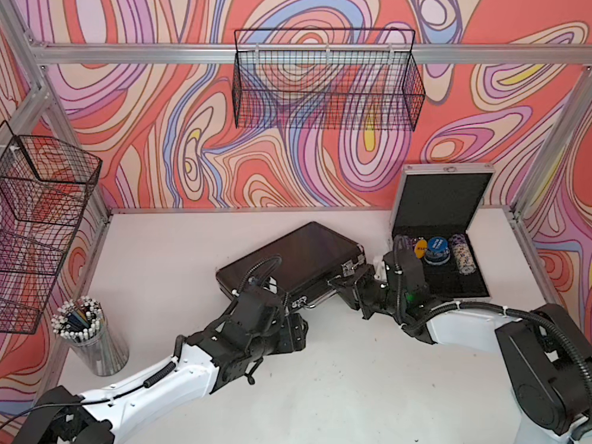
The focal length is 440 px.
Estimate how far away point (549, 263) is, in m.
1.138
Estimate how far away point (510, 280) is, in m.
1.083
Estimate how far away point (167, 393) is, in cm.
51.2
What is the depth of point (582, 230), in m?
1.001
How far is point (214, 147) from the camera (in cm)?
110.6
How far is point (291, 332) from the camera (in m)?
0.764
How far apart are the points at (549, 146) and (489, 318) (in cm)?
71.7
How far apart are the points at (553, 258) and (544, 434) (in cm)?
72.7
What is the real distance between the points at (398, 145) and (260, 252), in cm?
44.6
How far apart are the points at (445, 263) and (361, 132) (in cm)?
38.6
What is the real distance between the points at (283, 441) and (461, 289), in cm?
52.9
